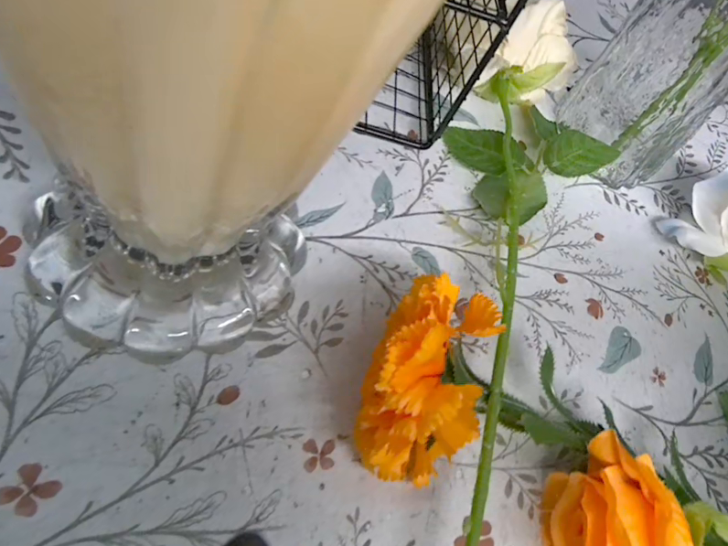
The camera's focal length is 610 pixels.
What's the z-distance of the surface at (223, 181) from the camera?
18 cm.
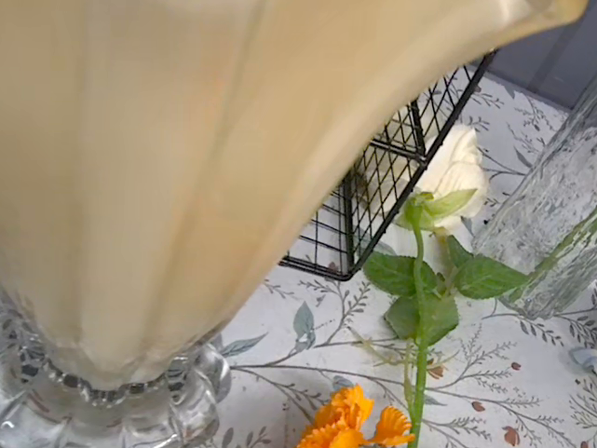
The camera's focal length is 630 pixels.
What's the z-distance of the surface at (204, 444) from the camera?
27 cm.
